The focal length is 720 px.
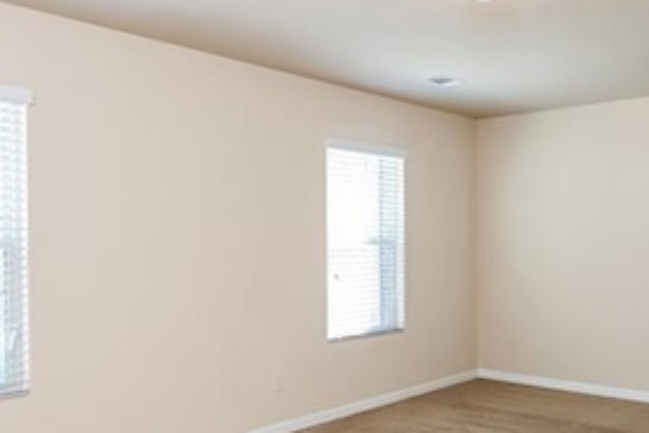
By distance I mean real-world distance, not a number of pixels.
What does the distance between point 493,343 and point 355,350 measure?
5.88ft

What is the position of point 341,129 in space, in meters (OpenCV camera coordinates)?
(0.14, -0.63, 5.43)

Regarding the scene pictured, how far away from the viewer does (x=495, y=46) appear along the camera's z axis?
168 inches

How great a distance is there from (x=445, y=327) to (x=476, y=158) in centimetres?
163

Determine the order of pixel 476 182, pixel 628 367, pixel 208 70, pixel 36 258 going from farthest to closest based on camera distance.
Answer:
1. pixel 476 182
2. pixel 628 367
3. pixel 208 70
4. pixel 36 258

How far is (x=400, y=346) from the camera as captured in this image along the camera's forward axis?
5875 mm

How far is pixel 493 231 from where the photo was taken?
6640 millimetres

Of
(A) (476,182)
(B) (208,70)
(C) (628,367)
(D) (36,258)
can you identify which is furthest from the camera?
(A) (476,182)

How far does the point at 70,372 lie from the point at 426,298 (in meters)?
3.23

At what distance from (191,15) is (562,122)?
11.8ft

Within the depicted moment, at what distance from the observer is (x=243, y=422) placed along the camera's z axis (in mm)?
4639

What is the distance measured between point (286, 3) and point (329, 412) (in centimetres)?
295

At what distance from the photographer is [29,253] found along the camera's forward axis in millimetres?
3726

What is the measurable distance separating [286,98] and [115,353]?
2063 mm

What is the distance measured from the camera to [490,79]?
16.8 feet

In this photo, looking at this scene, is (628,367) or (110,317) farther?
(628,367)

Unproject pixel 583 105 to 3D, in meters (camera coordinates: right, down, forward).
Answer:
(2.19, -0.92, 5.99)

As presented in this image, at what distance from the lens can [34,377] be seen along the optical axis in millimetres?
3701

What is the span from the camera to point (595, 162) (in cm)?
595

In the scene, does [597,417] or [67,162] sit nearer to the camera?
[67,162]

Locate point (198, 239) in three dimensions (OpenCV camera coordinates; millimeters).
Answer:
(-752, 150, 4450)

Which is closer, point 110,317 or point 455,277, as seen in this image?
point 110,317

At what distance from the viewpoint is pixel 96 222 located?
157 inches
